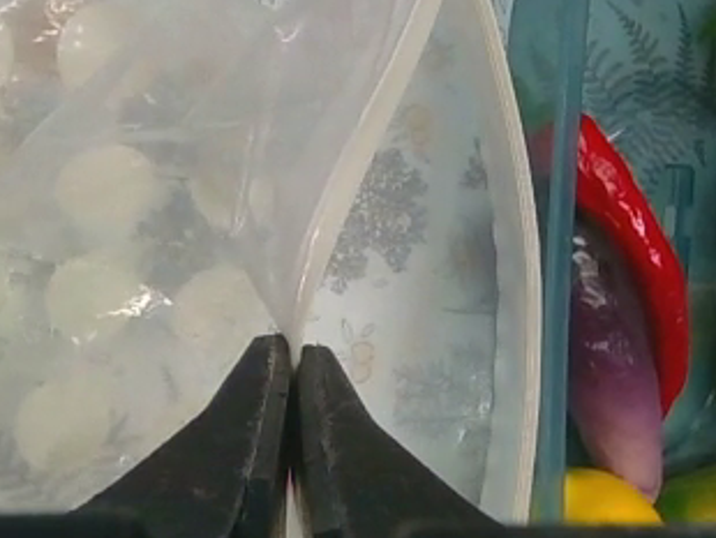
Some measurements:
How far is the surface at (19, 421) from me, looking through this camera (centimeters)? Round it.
Maybe 29 centimeters.
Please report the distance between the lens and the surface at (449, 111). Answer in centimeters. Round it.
About 37 centimeters from the camera.
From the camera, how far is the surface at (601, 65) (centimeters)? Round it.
It's about 41 centimeters away.
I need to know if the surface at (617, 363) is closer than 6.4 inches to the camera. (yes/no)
No
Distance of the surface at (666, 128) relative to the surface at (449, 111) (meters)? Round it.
Around 0.12 meters.
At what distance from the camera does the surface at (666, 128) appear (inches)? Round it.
Somewhere near 17 inches.
